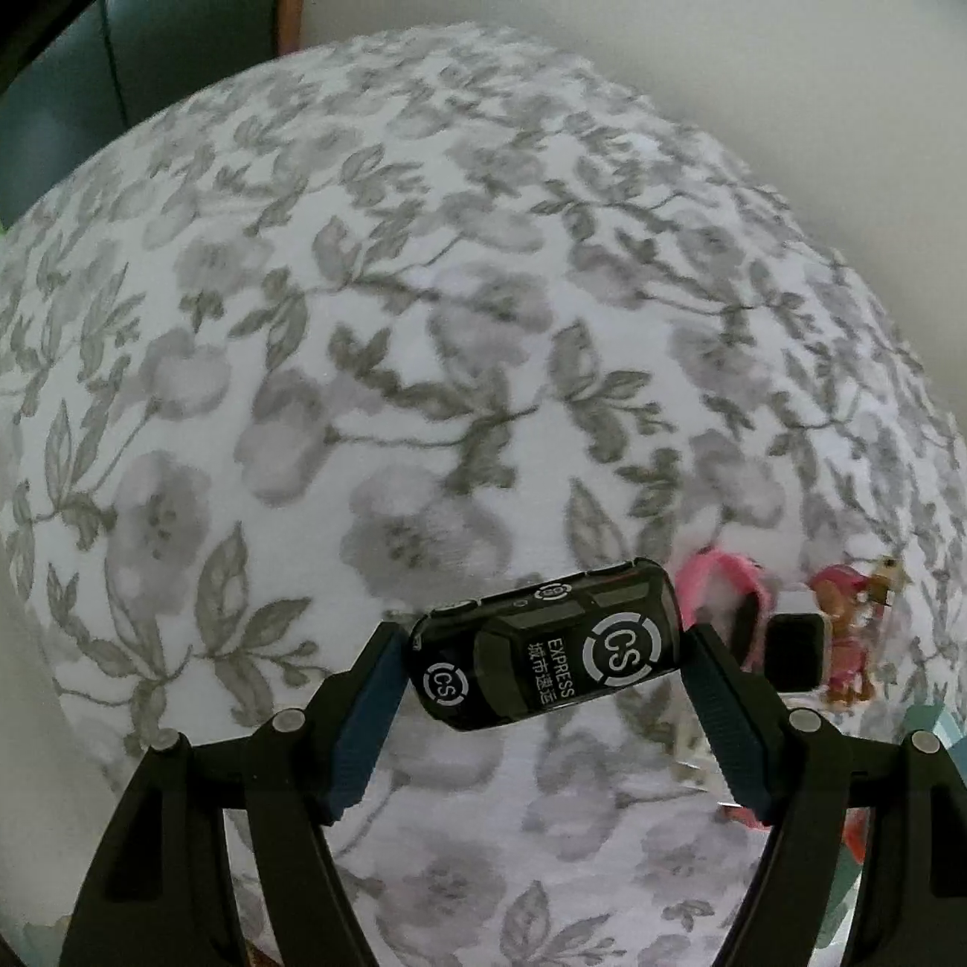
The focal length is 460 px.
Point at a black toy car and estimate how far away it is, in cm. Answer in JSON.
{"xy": [548, 655], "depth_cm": 9.9}
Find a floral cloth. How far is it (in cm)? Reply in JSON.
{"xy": [396, 372], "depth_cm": 19.6}
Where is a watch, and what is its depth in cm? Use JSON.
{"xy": [796, 654], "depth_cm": 17.4}
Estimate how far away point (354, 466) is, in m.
0.182
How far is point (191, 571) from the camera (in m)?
0.152
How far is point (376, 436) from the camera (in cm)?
18.7
